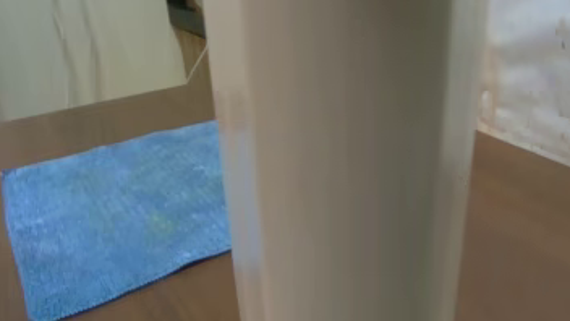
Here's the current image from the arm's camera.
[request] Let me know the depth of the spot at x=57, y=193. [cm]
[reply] 56.4 cm
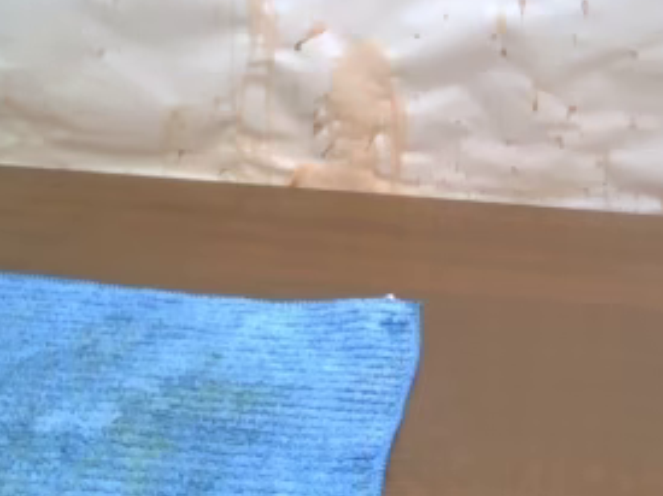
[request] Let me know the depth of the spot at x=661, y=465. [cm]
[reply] 34.7 cm
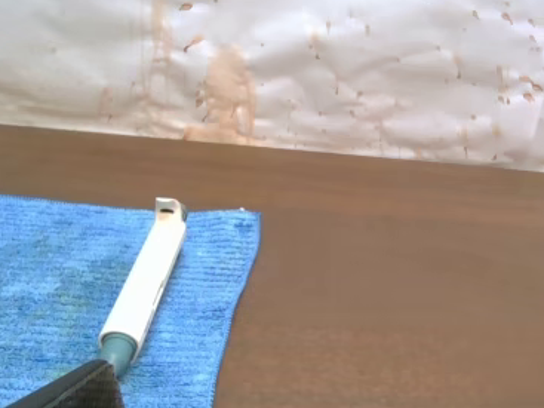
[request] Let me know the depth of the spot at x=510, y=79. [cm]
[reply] 55.6 cm
